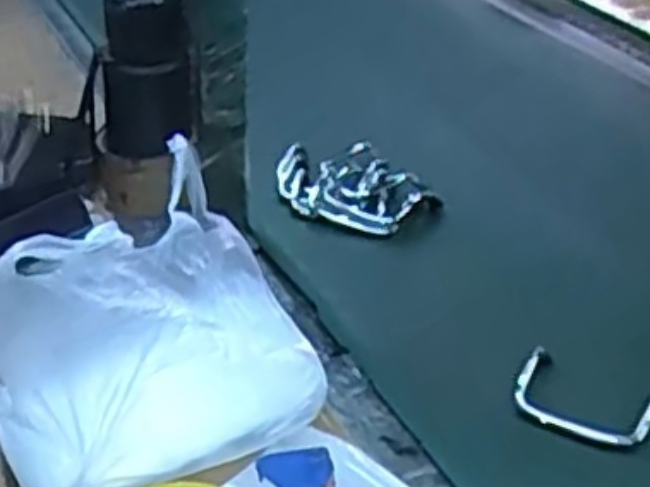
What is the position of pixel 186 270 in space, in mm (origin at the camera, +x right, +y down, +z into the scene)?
(-89, 17, 651)

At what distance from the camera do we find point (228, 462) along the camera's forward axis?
2.146 feet

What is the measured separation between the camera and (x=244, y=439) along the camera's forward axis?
0.658m

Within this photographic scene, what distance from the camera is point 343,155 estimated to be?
986 millimetres

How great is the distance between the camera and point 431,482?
670mm

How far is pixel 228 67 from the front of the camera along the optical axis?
2.684 ft

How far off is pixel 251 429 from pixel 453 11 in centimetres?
86.1

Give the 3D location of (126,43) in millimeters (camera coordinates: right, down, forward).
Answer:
(-150, -150, 771)

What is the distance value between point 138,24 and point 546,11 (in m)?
0.811

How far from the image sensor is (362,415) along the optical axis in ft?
2.368

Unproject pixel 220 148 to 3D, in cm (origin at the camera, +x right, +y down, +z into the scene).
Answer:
(-8.8, -7.9, 86.0)

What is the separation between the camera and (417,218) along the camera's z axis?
935mm

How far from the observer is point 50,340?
0.590 metres

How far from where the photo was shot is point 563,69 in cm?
128.9
